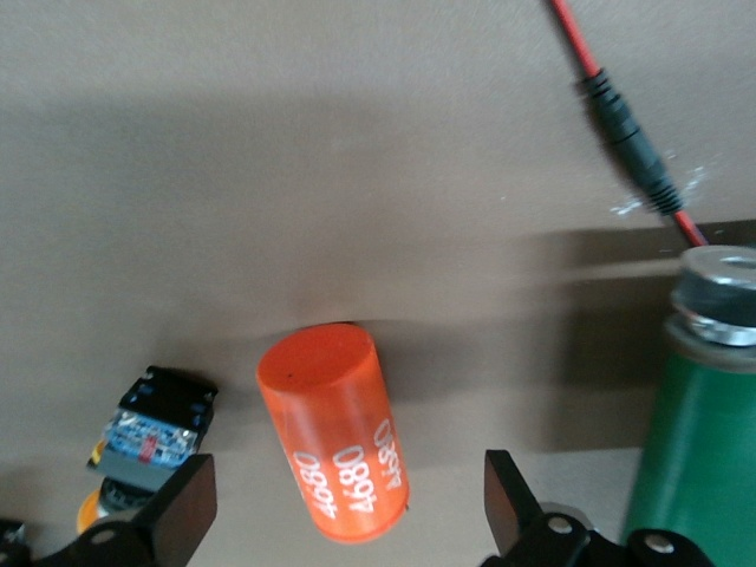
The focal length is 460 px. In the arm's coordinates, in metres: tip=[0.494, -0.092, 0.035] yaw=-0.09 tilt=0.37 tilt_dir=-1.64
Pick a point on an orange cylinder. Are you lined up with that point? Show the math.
Orange cylinder: pixel (334, 431)
Going straight down, the gripper lands at: (353, 448)
Gap right in the image ≈ -0.007 m
Gap up in the image ≈ 0.008 m
Image right, in the arm's axes = (cos(yaw), sin(yaw)) = (cos(-0.09), sin(-0.09)) = (0.996, -0.090)
Image up, in the arm's axes = (-sin(yaw), cos(yaw)) = (0.090, 0.996)
Move = gap right · image right + gap up · image up = -0.007 · (0.996, -0.090) + 0.008 · (0.090, 0.996) = (-0.006, 0.009) m
Goal = tip + move = (0.494, -0.092) + (-0.006, 0.009) = (0.488, -0.083) m
Distance to move = √((-0.006)² + 0.009²) = 0.011 m
Lined up (within 0.02 m)? 0.011 < 0.02, so yes
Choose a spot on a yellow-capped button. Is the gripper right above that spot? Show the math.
Yellow-capped button: pixel (148, 438)
Going straight down, the gripper lands at: (353, 448)
Gap right in the image ≈ -0.085 m
Gap up in the image ≈ -0.006 m, after correcting for the viewing angle (in raw pixels, the point is above the landing spot)
Image right, in the arm's axes = (cos(yaw), sin(yaw)) = (cos(-0.09), sin(-0.09)) = (0.996, -0.090)
Image up, in the arm's axes = (-sin(yaw), cos(yaw)) = (0.090, 0.996)
Move = gap right · image right + gap up · image up = -0.085 · (0.996, -0.090) + (-0.006) · (0.090, 0.996) = (-0.085, 0.002) m
Goal = tip + move = (0.494, -0.092) + (-0.085, 0.002) = (0.409, -0.090) m
Distance to move = √((-0.085)² + 0.002²) = 0.085 m
Lined up (within 0.02 m)? 0.085 ≥ 0.02, so no
